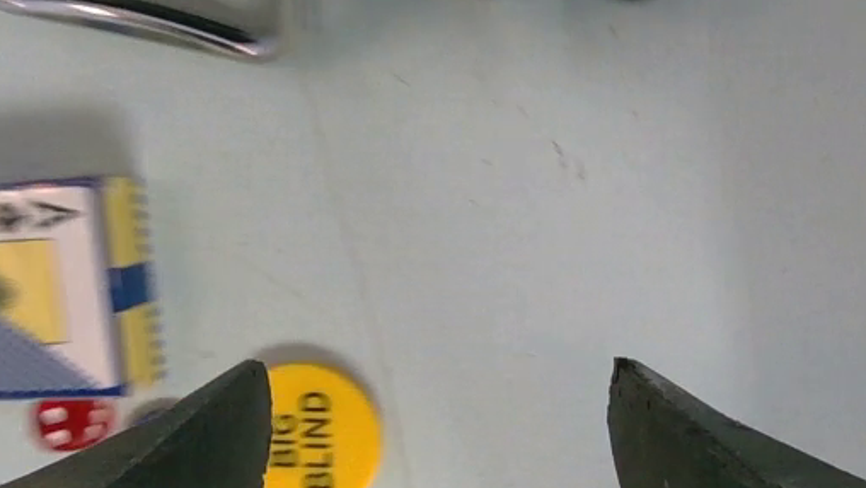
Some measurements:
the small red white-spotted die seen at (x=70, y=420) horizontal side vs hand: left
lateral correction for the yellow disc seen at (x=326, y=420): left
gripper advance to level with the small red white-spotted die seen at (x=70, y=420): 3 centimetres
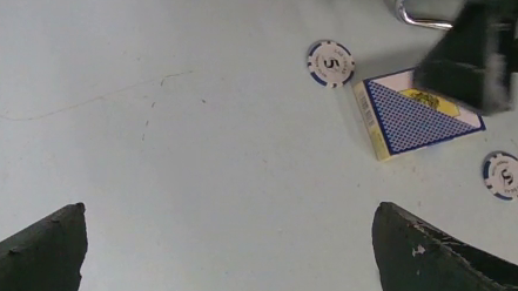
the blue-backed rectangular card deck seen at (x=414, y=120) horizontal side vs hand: right
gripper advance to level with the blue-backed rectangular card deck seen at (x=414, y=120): 19 centimetres
